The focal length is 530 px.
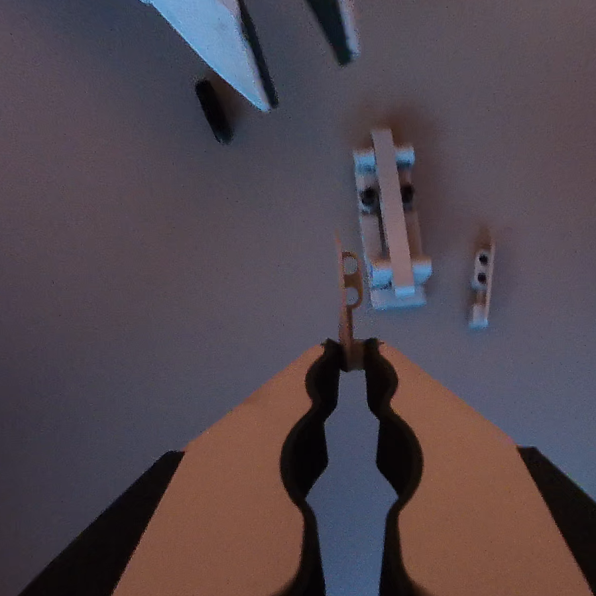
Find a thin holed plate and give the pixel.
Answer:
[349, 288]

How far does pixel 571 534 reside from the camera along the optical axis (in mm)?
69

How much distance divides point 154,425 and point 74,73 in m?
0.149

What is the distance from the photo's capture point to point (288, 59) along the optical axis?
9.95 inches

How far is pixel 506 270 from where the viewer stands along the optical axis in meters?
0.233

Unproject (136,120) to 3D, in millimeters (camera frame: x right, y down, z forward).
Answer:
(-64, -69, 250)

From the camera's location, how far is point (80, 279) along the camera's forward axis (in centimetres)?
23.8

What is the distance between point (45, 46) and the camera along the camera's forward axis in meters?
0.256

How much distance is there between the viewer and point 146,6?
0.258 meters

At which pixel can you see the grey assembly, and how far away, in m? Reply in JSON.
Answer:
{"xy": [390, 233], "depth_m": 0.216}

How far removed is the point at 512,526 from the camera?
72mm

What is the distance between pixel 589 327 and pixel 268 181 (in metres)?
0.155

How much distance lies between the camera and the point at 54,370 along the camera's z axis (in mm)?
231

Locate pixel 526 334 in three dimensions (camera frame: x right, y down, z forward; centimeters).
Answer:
(10.2, 1.8, 22.7)
